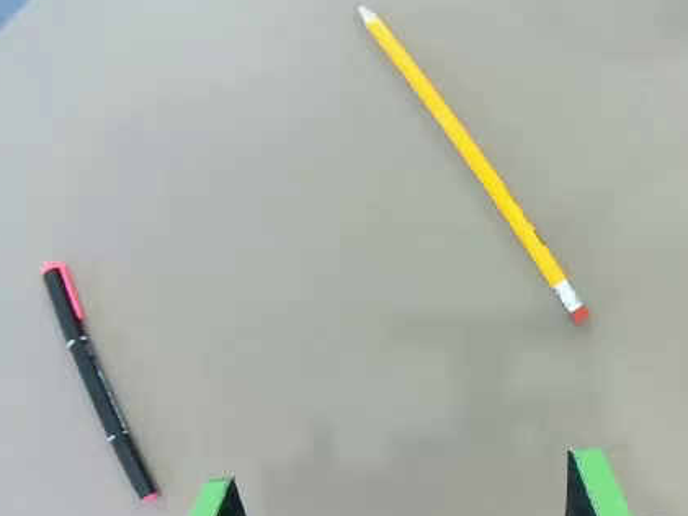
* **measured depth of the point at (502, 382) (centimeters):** 23.6
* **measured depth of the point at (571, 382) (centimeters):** 22.9
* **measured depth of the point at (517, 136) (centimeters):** 25.5
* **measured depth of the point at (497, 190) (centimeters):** 24.7
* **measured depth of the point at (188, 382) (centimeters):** 27.0
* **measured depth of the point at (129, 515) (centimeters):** 26.6
